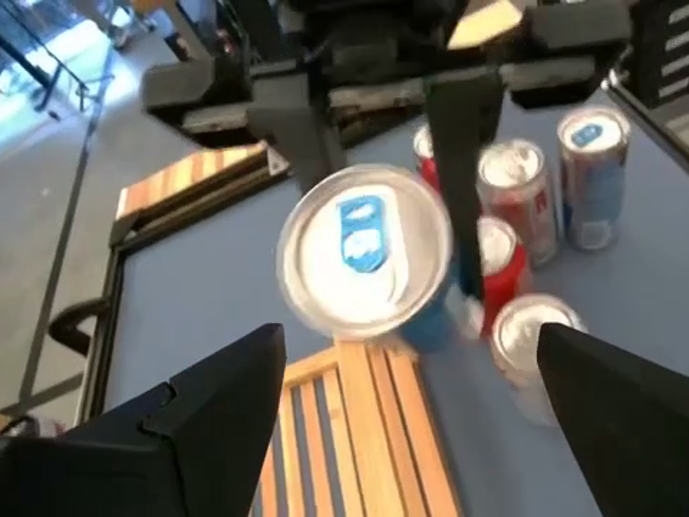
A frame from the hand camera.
Question: depth of pixel (88, 40)
Report lengths in centimeters.
Answer: 432.3

Question: How far are pixel (421, 276) and pixel (435, 22) from each other? Report lengths in centimeters.
Answer: 10.6

Question: how far behind pixel (204, 105), depth-wise, is pixel (551, 474)? Report lengths in centimeters.
Answer: 16.2

Question: Depth of pixel (435, 22) from the viewer? Report lengths in centimeters.
Answer: 17.4

Question: So how far away from us is pixel (421, 276) in this picture? Report lengths in centimeters.
Answer: 12.9

Question: Which one's nearer, pixel (243, 290) or pixel (475, 200)?
Answer: pixel (475, 200)

Question: distance pixel (551, 474) and pixel (475, 200)
Report lengths in centimeters.
Answer: 28.4

